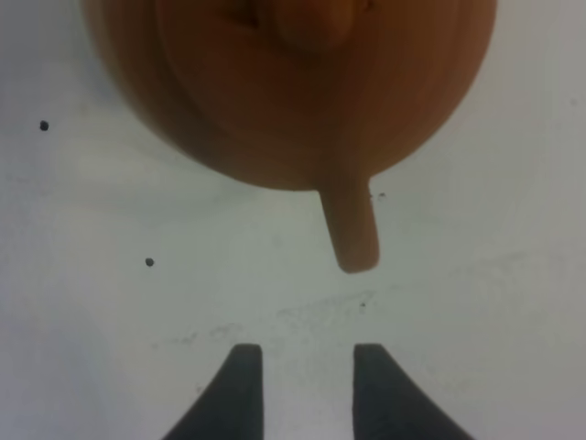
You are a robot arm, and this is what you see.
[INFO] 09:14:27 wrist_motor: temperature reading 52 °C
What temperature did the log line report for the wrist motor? The log line reported a wrist motor temperature of 52 °C.
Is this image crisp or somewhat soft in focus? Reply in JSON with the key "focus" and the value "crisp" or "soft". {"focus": "soft"}
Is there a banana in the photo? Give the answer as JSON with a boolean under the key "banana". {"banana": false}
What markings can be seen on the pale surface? The pale surface has scattered dark specks and faint scuff marks.
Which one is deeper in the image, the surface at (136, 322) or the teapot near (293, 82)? the surface at (136, 322)
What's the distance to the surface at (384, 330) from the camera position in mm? 222 millimetres
